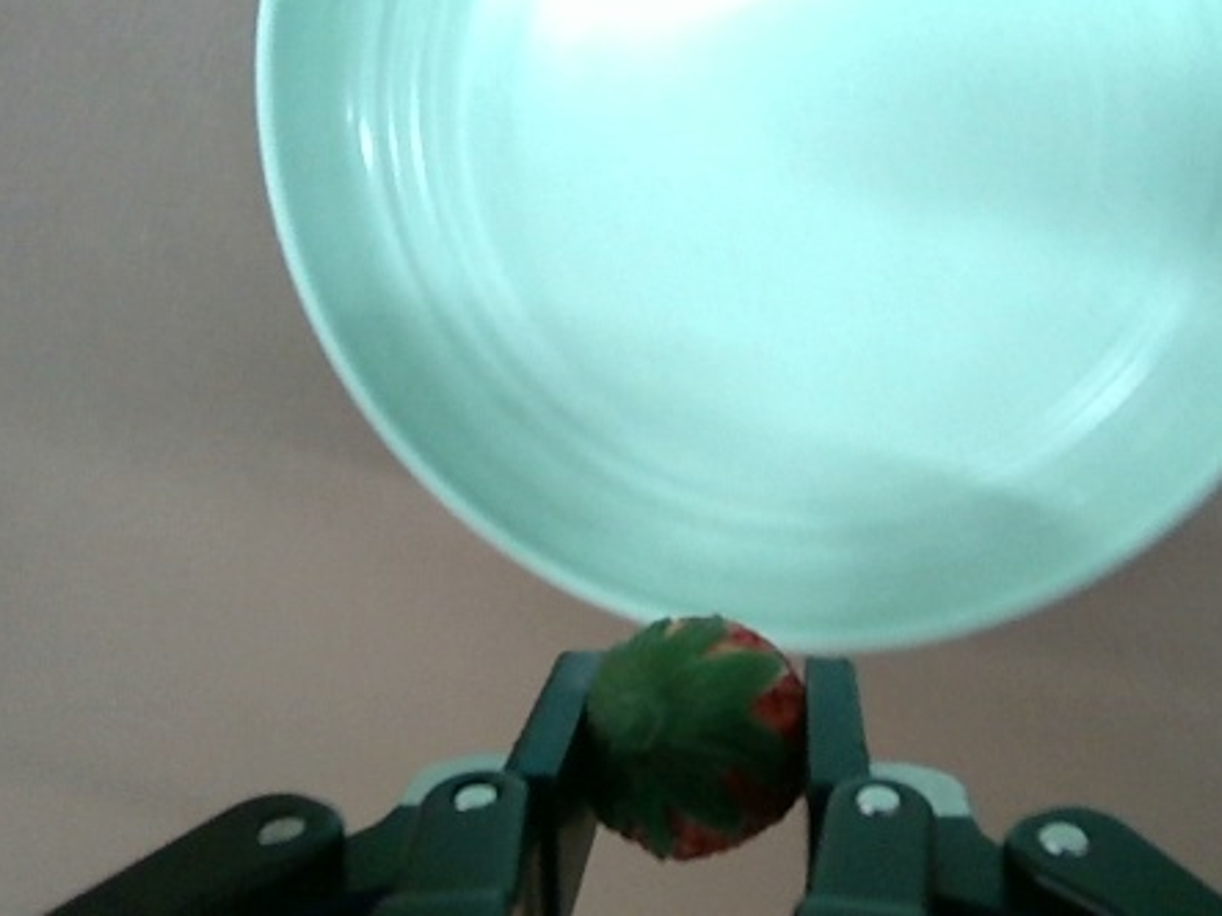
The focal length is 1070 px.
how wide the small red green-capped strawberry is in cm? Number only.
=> 2.7
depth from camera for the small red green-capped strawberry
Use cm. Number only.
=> 13.2
